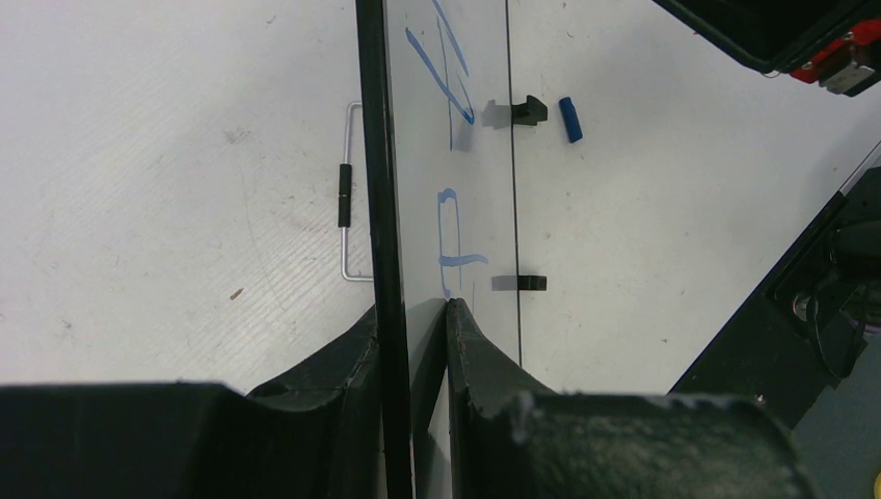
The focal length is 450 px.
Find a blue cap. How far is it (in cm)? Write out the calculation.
Pixel: (569, 119)
Endpoints: (564, 97), (577, 141)
Size in pixels = √((577 − 564)² + (141 − 97)²) = 46 px
Actual size ≈ 4.2 cm
Distance from the camera = focal length × actual size / size in pixels = 450 × 4.2 / 46 = 41.1 cm
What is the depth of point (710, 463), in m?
0.03
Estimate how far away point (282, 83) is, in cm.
37.4
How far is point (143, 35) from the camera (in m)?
0.36
